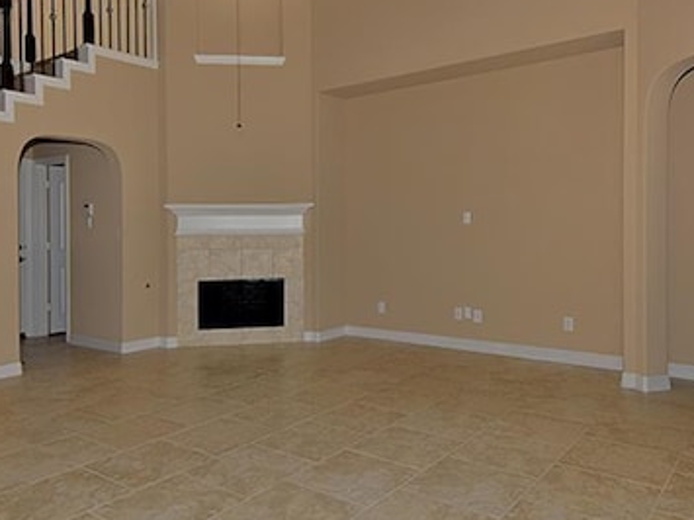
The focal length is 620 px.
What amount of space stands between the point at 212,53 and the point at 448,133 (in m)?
2.81

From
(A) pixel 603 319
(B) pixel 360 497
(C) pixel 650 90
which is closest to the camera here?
(B) pixel 360 497

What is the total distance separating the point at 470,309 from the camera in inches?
265

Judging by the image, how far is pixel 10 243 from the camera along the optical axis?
5.50 meters

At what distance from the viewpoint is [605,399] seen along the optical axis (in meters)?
4.77

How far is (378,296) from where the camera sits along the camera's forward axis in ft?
24.5

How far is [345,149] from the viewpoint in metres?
7.65

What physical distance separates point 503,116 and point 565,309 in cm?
205

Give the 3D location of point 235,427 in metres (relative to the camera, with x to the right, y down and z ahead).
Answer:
(-0.74, 1.11, 4.09)

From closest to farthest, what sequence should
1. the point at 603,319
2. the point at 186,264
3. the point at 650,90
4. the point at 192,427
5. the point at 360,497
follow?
1. the point at 360,497
2. the point at 192,427
3. the point at 650,90
4. the point at 603,319
5. the point at 186,264

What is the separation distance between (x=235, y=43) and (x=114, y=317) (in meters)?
3.35

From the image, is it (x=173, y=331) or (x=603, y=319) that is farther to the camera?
(x=173, y=331)

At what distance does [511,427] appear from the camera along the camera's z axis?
4126mm

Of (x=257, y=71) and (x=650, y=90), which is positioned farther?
(x=257, y=71)

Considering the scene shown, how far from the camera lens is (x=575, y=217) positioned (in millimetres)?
5989

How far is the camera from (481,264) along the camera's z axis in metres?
6.61

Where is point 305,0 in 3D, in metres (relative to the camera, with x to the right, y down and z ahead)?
(-0.48, -3.01, 7.23)

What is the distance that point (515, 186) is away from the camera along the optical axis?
20.9ft

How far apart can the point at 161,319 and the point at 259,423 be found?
315 cm

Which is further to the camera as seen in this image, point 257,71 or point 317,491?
point 257,71

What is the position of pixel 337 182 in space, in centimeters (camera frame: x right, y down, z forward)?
(-13, -94, 758)

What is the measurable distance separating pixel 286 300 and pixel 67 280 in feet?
8.71

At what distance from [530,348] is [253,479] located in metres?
3.87
